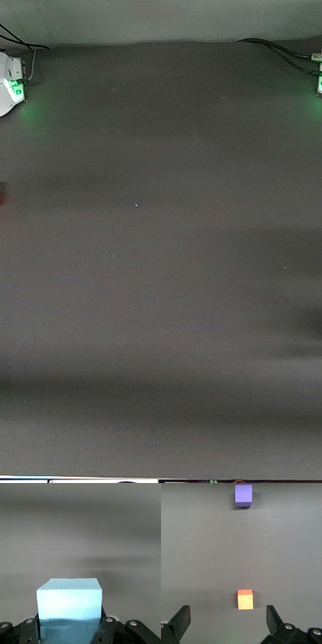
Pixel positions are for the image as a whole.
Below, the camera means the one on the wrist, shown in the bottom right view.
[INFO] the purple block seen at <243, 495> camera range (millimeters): 478
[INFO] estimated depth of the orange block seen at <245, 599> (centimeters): 53.4
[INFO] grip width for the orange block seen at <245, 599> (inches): 2.5
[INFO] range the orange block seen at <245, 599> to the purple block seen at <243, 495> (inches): 15.9
